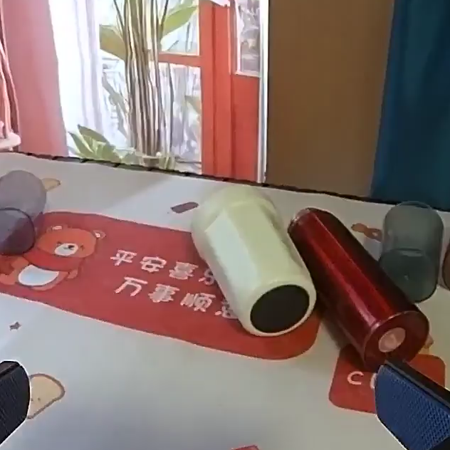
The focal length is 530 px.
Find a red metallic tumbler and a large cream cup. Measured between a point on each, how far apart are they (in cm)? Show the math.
Red metallic tumbler: pixel (359, 285), depth: about 43.4 cm
Large cream cup: pixel (253, 260), depth: about 44.6 cm
Offset across the image: about 9.2 cm
Depth offset = 44.6 - 43.4 = 1.2 cm
Straight-line distance = sqrt(offset across the image^2 + depth offset^2) = sqrt(9.2^2 + 1.2^2) = 9.3 cm
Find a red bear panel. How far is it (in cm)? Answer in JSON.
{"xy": [114, 283], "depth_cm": 54.1}
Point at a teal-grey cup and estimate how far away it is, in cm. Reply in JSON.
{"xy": [411, 249], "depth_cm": 47.0}
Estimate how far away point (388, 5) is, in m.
0.602
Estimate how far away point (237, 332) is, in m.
0.469
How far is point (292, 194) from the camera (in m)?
0.698
